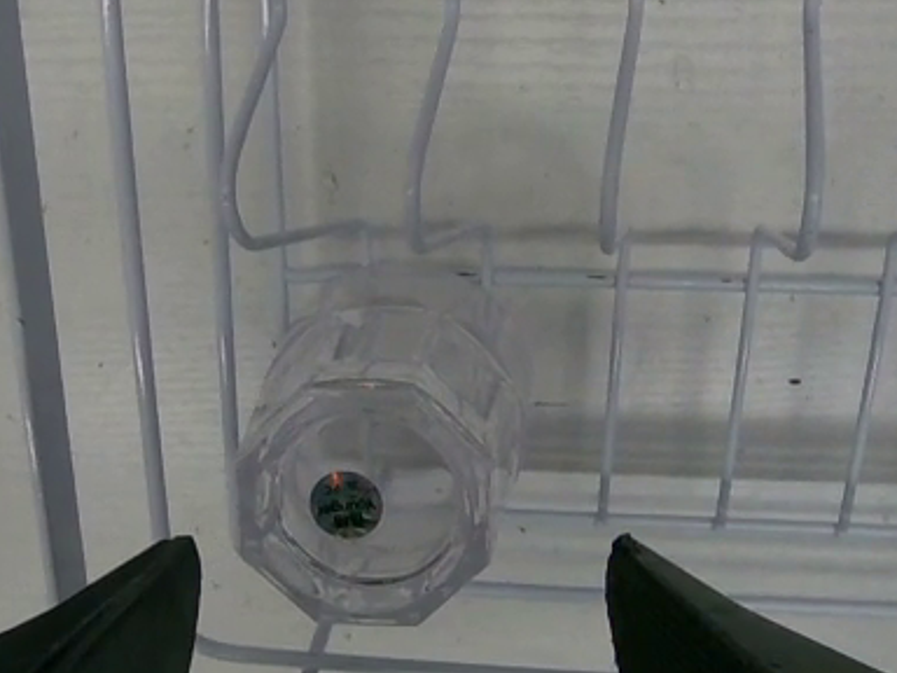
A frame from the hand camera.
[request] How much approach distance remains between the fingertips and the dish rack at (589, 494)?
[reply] 66 mm more.
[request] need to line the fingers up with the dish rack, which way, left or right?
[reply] Right!
